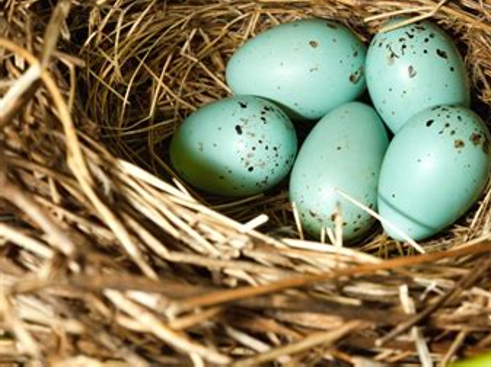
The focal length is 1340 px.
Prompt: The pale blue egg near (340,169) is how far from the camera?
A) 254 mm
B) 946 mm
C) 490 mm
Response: A) 254 mm

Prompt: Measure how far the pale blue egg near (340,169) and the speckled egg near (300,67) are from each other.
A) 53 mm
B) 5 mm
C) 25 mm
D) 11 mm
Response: C) 25 mm

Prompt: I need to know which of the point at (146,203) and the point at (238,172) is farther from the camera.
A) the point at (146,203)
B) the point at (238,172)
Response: B) the point at (238,172)

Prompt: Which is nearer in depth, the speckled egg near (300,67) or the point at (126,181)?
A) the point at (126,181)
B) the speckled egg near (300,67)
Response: A) the point at (126,181)

